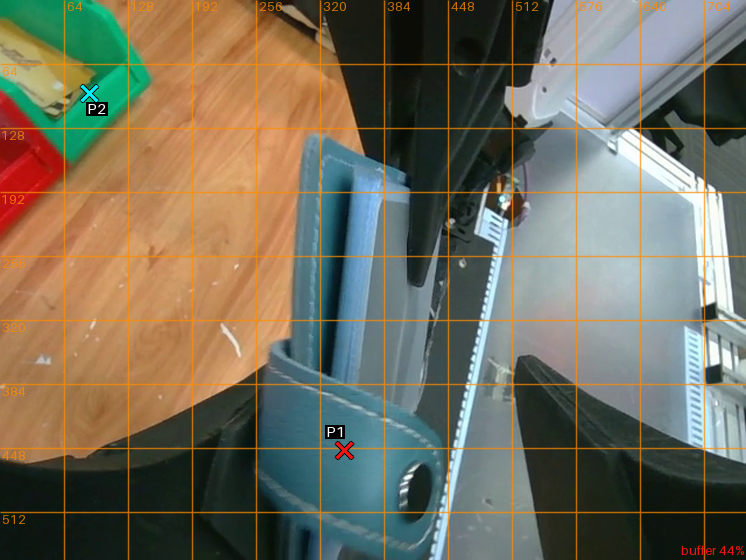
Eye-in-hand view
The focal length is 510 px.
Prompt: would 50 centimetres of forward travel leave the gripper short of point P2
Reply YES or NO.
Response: NO.

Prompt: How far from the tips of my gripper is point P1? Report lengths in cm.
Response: 6.7 centimetres.

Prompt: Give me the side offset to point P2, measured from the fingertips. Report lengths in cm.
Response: Left 28.1 centimetres.

